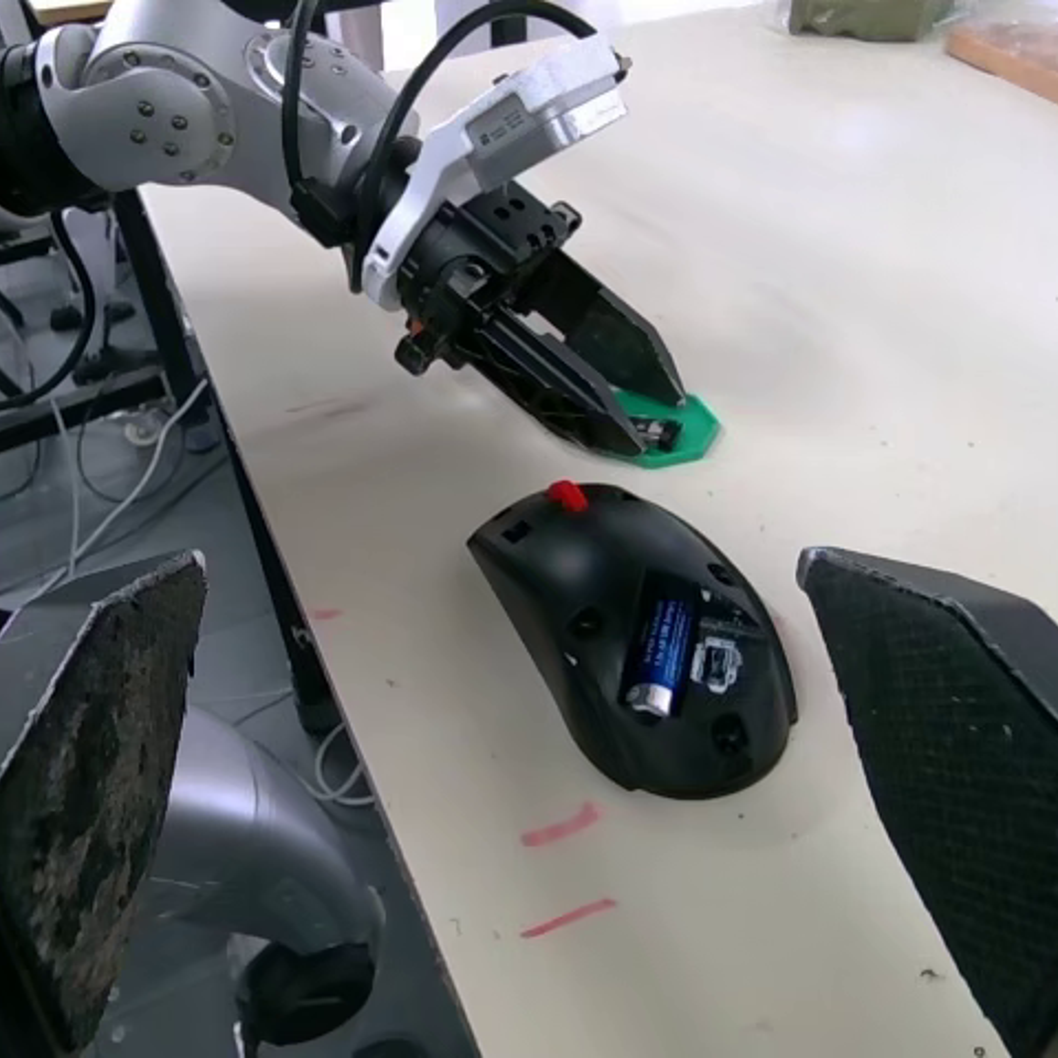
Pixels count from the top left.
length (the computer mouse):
9.6 cm
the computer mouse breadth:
6.0 cm
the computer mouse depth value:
21.4 cm
